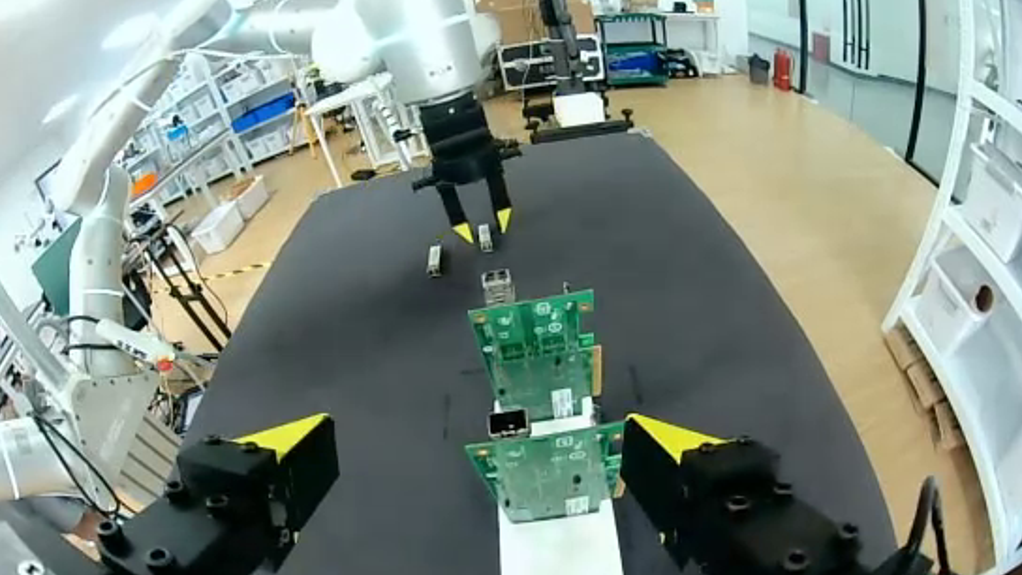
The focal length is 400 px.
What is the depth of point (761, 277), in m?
0.358
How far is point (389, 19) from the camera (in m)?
0.310
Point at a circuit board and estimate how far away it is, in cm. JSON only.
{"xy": [538, 352], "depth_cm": 22.2}
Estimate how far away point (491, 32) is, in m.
3.001
